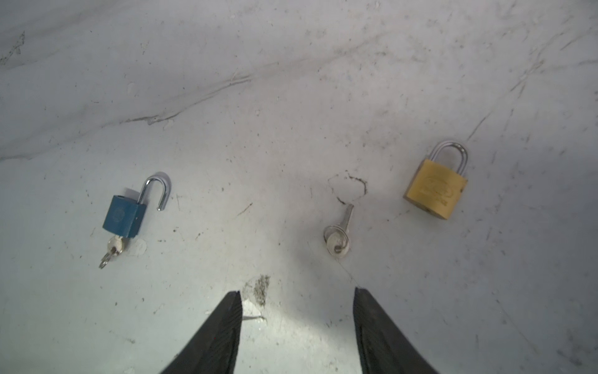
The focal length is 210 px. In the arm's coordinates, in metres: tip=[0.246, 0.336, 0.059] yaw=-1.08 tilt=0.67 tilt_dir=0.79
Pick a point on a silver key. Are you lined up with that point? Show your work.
Silver key: at (337, 240)
Spot straight below the gripper: (308, 276)
Error right in the image ≈ 0.019 m
Error up in the image ≈ 0.021 m
Image right, in the arm's axes = (cos(yaw), sin(yaw)) = (cos(-1.08), sin(-1.08)) = (0.471, -0.882)
Image up, in the arm's axes = (-sin(yaw), cos(yaw)) = (0.882, 0.471)
Move = error right × image right + error up × image up = 0.019 × (0.471, -0.882) + 0.021 × (0.882, 0.471) = (0.027, -0.007) m
Goal = tip + move = (0.246, 0.336) + (0.027, -0.007) = (0.273, 0.329) m
Distance to move = √(0.027² + (-0.007)²) = 0.028 m
Lined up (within 0.02 m)? 0.028 ≥ 0.02, so no
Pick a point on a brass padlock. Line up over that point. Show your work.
Brass padlock: at (437, 186)
Spot straight below the gripper: (308, 276)
Error right in the image ≈ 0.076 m
Error up in the image ≈ 0.051 m
Image right, in the arm's axes = (cos(yaw), sin(yaw)) = (cos(-1.08), sin(-1.08)) = (0.471, -0.882)
Image up, in the arm's axes = (-sin(yaw), cos(yaw)) = (0.882, 0.471)
Move = error right × image right + error up × image up = 0.076 × (0.471, -0.882) + 0.051 × (0.882, 0.471) = (0.081, -0.043) m
Goal = tip + move = (0.246, 0.336) + (0.081, -0.043) = (0.327, 0.293) m
Distance to move = √(0.081² + (-0.043)²) = 0.092 m
Lined up before the move (within 0.02 m)? 0.092 ≥ 0.02, so no
